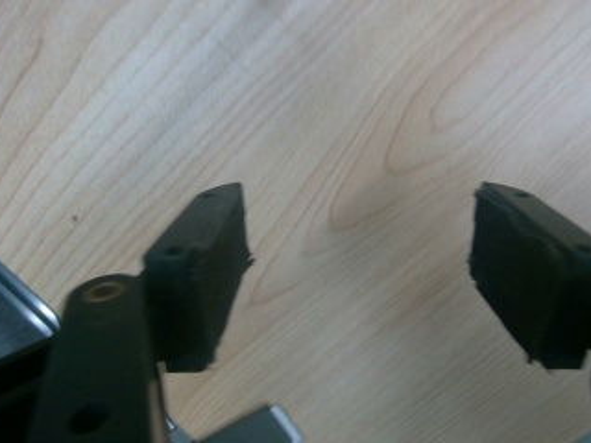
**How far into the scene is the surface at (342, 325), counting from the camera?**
Approximately 16 cm.

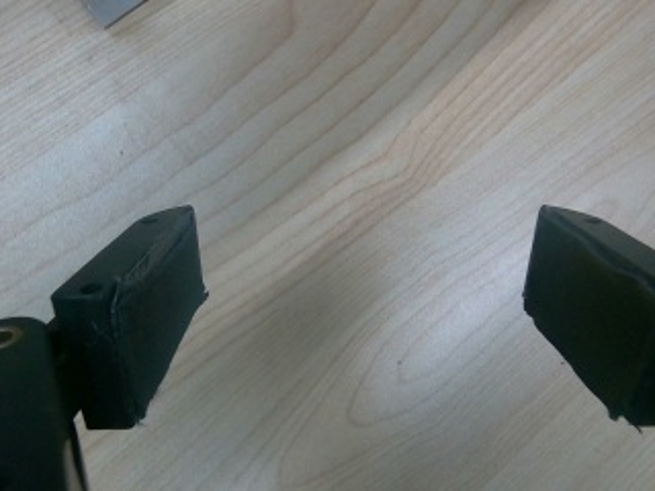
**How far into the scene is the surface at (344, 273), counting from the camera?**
Approximately 15 cm.

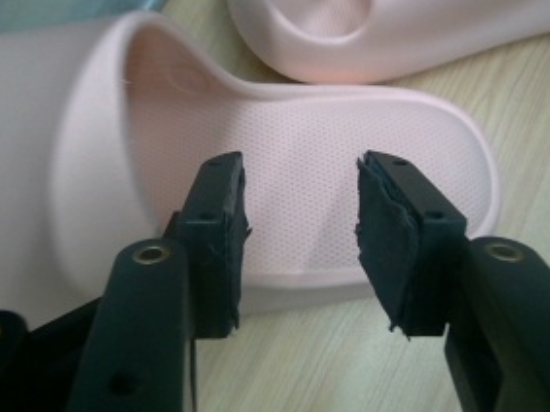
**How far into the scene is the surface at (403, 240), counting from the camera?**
Approximately 8 cm.

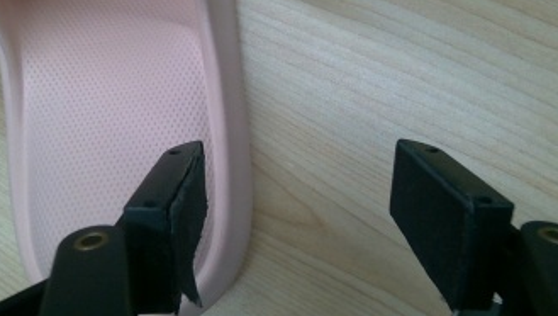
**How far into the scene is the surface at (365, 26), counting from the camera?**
Approximately 17 cm.

